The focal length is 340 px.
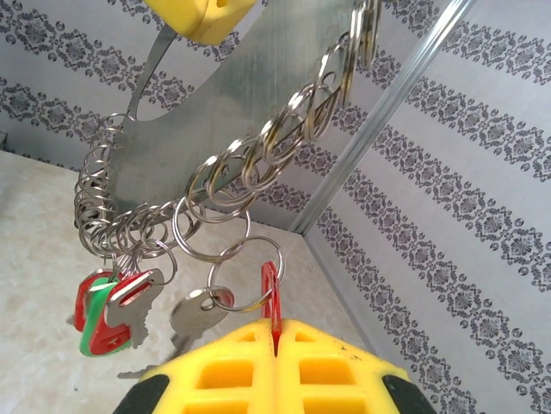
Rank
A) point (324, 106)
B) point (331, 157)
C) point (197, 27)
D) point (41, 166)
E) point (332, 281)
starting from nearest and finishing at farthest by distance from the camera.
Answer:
point (324, 106), point (197, 27), point (41, 166), point (332, 281), point (331, 157)

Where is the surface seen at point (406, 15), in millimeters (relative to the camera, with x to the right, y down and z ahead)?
(295, -440, 755)

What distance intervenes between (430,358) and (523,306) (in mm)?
187

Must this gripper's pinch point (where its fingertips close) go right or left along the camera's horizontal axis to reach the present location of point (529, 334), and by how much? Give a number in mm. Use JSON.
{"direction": "right", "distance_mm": 395}

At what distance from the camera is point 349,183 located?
3.065ft

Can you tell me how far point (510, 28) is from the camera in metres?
0.67

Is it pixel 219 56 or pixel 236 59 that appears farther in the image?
pixel 219 56

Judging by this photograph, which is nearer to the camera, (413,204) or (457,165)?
(457,165)

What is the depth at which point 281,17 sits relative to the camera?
0.10 m

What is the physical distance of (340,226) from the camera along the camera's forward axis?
3.002 ft

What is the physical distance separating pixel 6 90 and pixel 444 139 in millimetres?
861

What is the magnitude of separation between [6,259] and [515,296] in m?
0.76

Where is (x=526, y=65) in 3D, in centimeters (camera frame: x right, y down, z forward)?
(47.1, -27.3, 63.0)

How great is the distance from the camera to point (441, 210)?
2.282 feet

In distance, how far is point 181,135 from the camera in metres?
0.13

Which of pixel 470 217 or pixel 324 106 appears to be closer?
pixel 324 106

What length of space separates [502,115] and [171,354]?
2.336ft

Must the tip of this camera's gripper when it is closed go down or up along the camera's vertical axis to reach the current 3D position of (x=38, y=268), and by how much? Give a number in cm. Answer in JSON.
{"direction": "down", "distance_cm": 4.3}

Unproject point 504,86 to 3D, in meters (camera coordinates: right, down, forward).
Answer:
(0.445, -0.241, 0.653)

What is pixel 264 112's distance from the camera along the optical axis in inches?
3.75

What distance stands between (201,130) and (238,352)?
0.08m

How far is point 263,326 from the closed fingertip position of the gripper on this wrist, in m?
0.01

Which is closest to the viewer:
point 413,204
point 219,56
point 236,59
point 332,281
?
point 236,59

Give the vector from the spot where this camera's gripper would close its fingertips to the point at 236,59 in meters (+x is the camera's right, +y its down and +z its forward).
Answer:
(-0.014, -0.086, 0.020)

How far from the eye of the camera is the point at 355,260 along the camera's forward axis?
842 mm

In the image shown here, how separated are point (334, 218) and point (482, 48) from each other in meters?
0.51

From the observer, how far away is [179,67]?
671 mm
